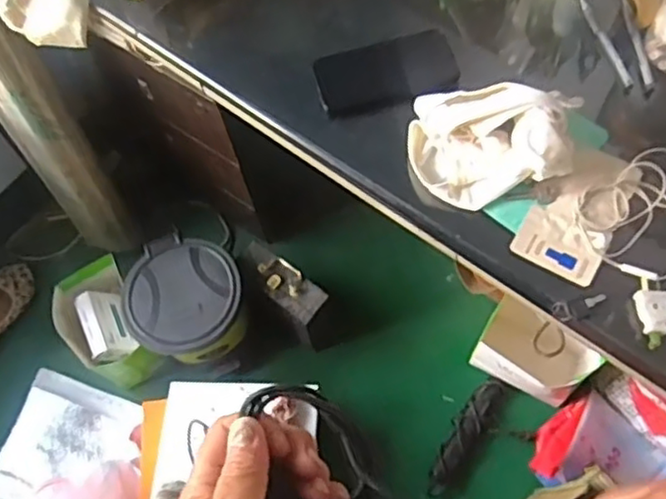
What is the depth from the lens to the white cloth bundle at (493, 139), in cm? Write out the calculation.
Opposite edges: (407, 147), (573, 147)
Physical size across the line of sight ≈ 17.2 cm
Size in pixels = 573 − 407 = 166 px
Focal length ≈ 670 px
Distance from the camera = focal length × physical size ÷ size in pixels = 670 × 17.2 ÷ 166 = 69.4 cm
